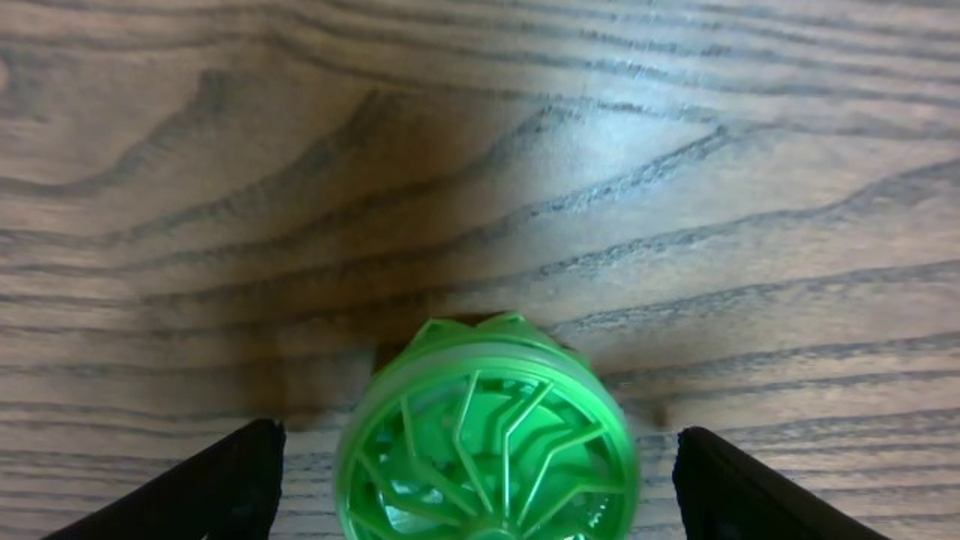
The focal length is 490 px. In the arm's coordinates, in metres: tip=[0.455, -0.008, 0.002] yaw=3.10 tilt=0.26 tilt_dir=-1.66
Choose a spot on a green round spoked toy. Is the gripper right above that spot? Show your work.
Green round spoked toy: at (488, 441)
Spot straight below the gripper: (477, 443)
Error right in the image ≈ 0.002 m
Error up in the image ≈ 0.009 m
Image right, in the arm's axes = (cos(yaw), sin(yaw)) = (cos(3.10), sin(3.10)) = (-0.999, 0.042)
Image up, in the arm's axes = (-sin(yaw), cos(yaw)) = (-0.042, -0.999)
Move = error right · image right + error up · image up = 0.002 · (-0.999, 0.042) + 0.009 · (-0.042, -0.999) = (-0.002, -0.009) m
New position = tip + move = (0.455, -0.008) + (-0.002, -0.009) = (0.453, -0.017) m
Length of the move = √((-0.002)² + (-0.009)²) = 0.009 m
Lined up (within 0.02 m)? 0.009 < 0.02, so yes
